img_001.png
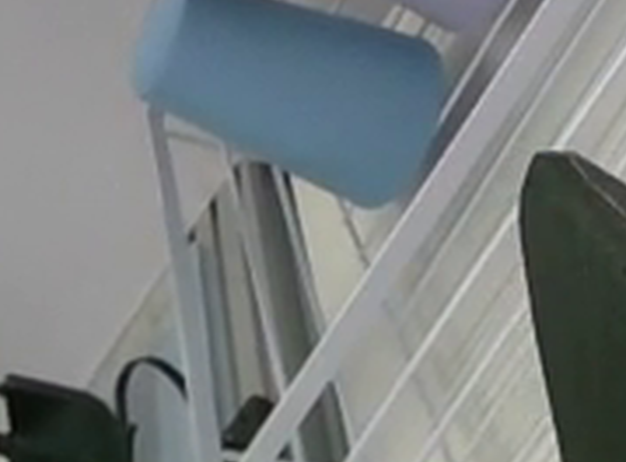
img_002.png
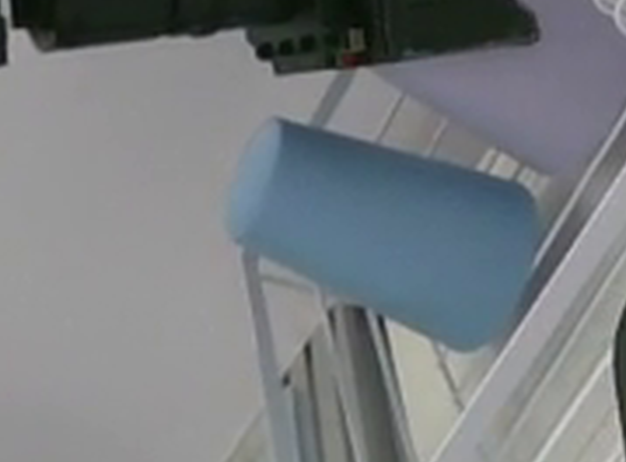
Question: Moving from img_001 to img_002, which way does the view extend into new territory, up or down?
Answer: up

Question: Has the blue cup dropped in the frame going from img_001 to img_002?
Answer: yes

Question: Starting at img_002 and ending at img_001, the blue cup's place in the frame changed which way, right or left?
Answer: left

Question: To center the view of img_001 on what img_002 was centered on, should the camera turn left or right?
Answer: left

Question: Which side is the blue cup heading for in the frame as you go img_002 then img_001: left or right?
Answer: left

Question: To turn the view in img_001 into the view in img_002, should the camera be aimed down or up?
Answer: up

